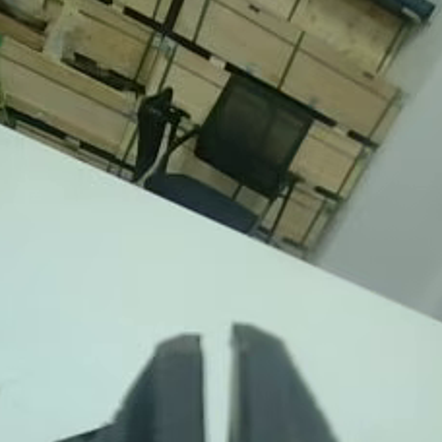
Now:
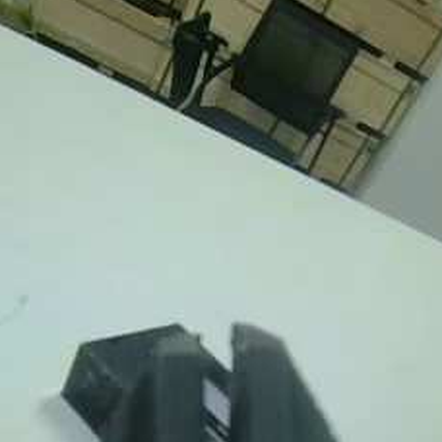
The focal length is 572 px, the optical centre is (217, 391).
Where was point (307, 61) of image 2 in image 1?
[265, 130]
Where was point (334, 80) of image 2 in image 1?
[291, 148]
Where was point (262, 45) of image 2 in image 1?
[223, 117]
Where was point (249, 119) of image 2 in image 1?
[212, 184]
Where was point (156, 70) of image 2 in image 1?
[122, 140]
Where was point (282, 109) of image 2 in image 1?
[243, 175]
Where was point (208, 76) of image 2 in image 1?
[172, 145]
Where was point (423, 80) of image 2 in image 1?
[375, 146]
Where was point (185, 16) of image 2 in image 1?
[148, 91]
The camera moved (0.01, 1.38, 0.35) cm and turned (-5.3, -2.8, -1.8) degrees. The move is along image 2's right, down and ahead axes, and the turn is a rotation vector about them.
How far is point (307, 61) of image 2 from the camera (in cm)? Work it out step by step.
In image 1: (265, 130)
Lens distortion: small
Without the rotation = (265, 130) rotated by (5.3, 2.8, 1.8) degrees = (306, 63)
Disparity in y = 63 − 61 = 2 px, too small to triangulate
Depth by eye ≈ 262.7 cm
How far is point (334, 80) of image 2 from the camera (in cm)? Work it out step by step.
In image 1: (291, 148)
Lens distortion: small
Without the rotation = (291, 148) rotated by (5.3, 2.8, 1.8) degrees = (333, 84)
Disparity in y = 84 − 80 = 4 px, too small to triangulate
Depth by eye ≈ 266.8 cm
